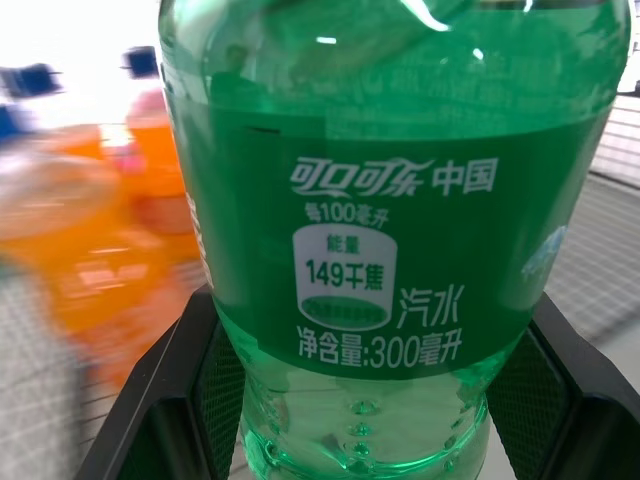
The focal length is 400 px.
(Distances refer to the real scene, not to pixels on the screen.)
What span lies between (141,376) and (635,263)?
36.6 centimetres

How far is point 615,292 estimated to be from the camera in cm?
27.7

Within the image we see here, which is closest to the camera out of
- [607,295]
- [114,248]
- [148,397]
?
[148,397]

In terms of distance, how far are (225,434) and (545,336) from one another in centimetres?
5.8

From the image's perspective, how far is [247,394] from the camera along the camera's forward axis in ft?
0.247

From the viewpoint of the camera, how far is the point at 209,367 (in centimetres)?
6.3

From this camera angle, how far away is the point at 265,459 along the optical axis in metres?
0.080

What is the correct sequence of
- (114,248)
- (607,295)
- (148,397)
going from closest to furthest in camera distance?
(148,397) → (114,248) → (607,295)

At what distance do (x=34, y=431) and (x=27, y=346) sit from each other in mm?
73

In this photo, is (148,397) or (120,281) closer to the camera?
(148,397)

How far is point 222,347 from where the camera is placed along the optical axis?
0.068 metres

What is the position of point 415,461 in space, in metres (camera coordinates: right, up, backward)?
(0.017, -0.040, -0.071)

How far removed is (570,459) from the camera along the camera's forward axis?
0.199ft

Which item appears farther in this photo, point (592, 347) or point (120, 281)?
point (120, 281)

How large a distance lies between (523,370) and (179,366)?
0.058 m

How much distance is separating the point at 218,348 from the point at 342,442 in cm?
2.7

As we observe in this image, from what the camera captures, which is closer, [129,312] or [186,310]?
[186,310]

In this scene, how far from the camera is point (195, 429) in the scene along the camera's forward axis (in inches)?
2.41

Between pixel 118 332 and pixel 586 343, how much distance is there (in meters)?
0.183

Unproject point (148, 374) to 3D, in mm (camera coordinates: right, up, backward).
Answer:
(-27, -21, -62)

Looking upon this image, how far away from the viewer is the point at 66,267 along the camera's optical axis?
17.5cm

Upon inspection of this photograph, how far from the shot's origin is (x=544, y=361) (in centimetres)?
6.3

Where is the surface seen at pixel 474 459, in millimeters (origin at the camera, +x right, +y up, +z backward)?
(31, -44, -79)
